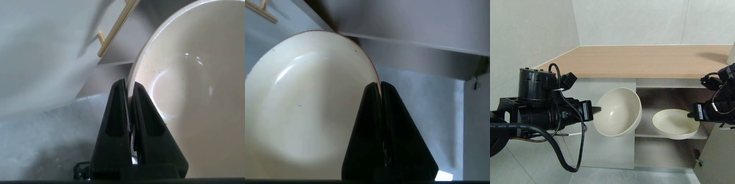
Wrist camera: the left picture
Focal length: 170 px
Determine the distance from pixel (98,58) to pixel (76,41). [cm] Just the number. 10.5
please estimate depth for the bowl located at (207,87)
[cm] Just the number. 16.9
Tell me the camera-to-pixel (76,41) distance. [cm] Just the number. 28.0
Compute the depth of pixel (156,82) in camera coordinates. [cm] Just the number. 15.9
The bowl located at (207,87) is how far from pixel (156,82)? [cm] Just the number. 5.4
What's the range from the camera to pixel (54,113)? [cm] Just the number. 76.2
